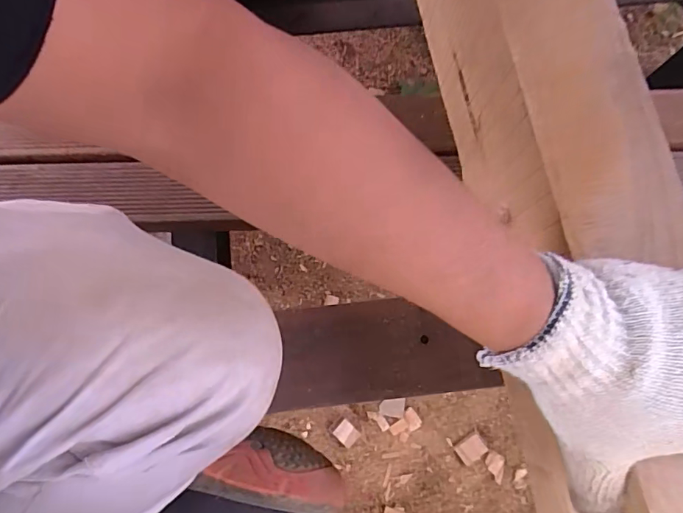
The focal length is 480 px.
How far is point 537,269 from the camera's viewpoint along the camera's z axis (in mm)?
244

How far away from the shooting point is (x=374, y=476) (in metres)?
1.286

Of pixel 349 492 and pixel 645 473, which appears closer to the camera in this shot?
pixel 645 473

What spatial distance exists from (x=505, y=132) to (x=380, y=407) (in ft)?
3.573

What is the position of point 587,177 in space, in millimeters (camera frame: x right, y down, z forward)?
(156, -50, 317)

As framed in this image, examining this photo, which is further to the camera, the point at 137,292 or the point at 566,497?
the point at 566,497

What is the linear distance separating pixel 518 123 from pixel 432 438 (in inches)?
45.27

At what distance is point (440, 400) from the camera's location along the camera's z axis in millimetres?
1353

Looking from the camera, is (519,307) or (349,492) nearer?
(519,307)

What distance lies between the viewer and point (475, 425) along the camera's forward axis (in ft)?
4.454

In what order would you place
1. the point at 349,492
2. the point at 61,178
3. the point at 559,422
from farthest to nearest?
the point at 349,492 → the point at 61,178 → the point at 559,422

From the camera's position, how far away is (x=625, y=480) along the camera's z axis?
0.914ft

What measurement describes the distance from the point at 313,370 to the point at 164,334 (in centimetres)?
17.5

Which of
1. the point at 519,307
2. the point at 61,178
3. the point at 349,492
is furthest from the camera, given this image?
the point at 349,492

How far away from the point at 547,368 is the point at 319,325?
0.224 metres

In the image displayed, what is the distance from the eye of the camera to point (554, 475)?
130.6cm

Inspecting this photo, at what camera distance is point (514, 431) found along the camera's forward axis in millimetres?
1368

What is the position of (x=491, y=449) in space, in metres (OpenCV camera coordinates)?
(0.400, 0.519, 1.316)

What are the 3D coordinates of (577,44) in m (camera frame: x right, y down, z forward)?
(0.160, -0.144, 0.338)

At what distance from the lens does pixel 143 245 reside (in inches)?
12.84

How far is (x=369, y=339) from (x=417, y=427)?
979 millimetres

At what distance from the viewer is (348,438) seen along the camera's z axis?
1264 mm

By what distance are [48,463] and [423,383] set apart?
293 millimetres
